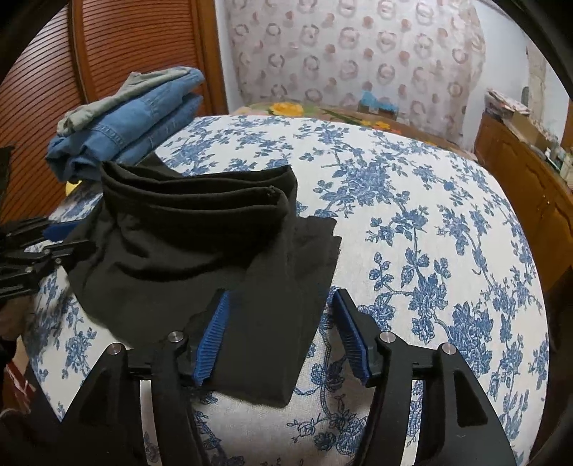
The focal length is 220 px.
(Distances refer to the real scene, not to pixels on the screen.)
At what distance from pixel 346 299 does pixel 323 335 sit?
0.026 metres

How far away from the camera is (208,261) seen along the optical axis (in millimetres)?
128

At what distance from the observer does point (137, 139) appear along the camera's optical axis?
24.8cm

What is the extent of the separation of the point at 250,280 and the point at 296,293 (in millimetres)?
26

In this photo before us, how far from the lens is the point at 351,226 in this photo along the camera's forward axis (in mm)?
159

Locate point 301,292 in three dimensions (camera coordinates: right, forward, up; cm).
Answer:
(1.1, 11.8, -3.0)

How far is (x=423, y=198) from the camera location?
177mm

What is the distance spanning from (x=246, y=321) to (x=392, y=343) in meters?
0.069

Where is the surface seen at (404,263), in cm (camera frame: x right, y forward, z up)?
(8.5, 13.4, -1.8)

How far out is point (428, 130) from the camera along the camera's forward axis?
4.703 ft

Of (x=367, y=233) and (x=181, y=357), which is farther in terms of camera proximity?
(x=367, y=233)

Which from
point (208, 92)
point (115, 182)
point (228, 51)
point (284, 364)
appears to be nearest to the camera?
point (284, 364)

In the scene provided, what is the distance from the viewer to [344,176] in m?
0.201

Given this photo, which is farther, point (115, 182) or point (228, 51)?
point (228, 51)

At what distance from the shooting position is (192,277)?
0.420 feet

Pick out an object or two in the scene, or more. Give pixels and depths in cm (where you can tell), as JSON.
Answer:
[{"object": "slatted wooden door", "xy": [125, 54]}, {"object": "pants", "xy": [215, 251], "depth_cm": 12.9}, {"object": "jeans", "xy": [136, 122], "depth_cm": 22.5}]

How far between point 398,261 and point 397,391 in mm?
104

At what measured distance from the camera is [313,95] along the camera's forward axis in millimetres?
1671
